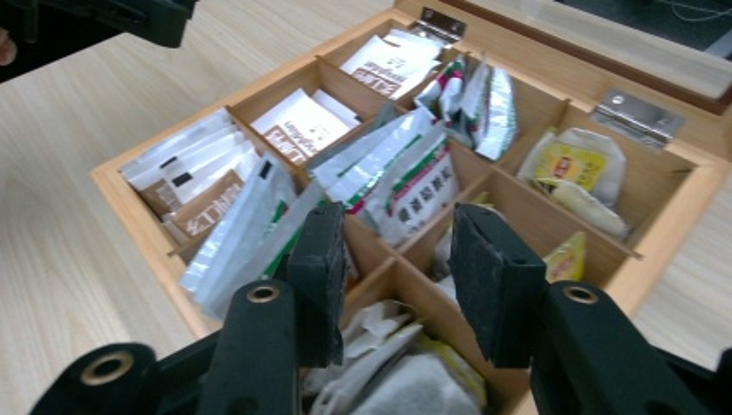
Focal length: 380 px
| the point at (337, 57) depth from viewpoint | 25.6 cm. |
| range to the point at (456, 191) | 20.5 cm. |
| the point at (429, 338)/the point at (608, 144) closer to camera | The point at (429, 338). |
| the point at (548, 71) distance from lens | 22.1 cm. |
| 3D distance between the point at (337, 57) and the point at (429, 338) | 18.9 cm. |
